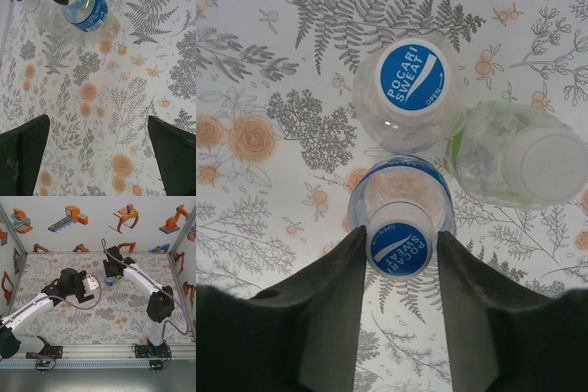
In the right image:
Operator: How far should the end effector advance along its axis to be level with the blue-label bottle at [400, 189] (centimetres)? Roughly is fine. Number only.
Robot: 3
